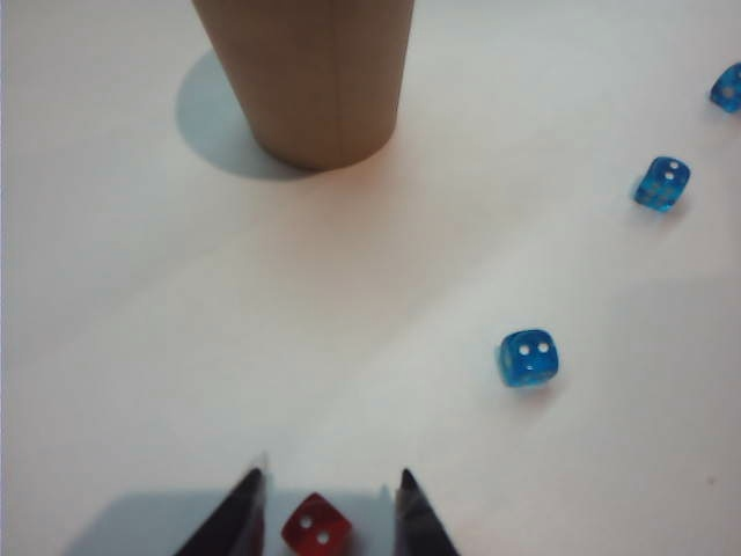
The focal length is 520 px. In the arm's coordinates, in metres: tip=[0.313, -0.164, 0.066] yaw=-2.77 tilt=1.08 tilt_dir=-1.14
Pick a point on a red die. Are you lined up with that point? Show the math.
Red die: at (318, 532)
Going straight down, the gripper lands at: (345, 511)
Gap right in the picture ≈ -0.005 m
Gap up in the picture ≈ -0.005 m
Picture right, in the arm's axes = (cos(yaw), sin(yaw)) = (cos(-2.77), sin(-2.77)) = (-0.932, -0.363)
Picture up, in the arm's axes = (-sin(yaw), cos(yaw)) = (0.363, -0.932)
Move = gap right × picture right + gap up × picture up = -0.005 × (-0.932, -0.363) + (-0.005) × (0.363, -0.932) = (0.003, 0.006) m
New position = tip + move = (0.313, -0.164) + (0.003, 0.006) = (0.316, -0.158) m
Length of the move = √(0.003² + 0.006²) = 0.007 m
Lined up (within 0.02 m)? 0.007 < 0.02, so yes
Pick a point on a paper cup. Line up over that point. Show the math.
Paper cup: at (310, 72)
Going straight down, the gripper lands at: (345, 511)
Gap right in the picture ≈ -0.008 m
Gap up in the picture ≈ 0.097 m
Picture right, in the arm's axes = (cos(yaw), sin(yaw)) = (cos(-2.77), sin(-2.77)) = (-0.932, -0.363)
Picture up, in the arm's axes = (-sin(yaw), cos(yaw)) = (0.363, -0.932)
Move = gap right × picture right + gap up × picture up = -0.008 × (-0.932, -0.363) + 0.097 × (0.363, -0.932) = (0.043, -0.088) m
New position = tip + move = (0.313, -0.164) + (0.043, -0.088) = (0.356, -0.252) m
Length of the move = √(0.043² + (-0.088)²) = 0.098 m
Lined up already (within 0.02 m)? 0.098 ≥ 0.02, so no
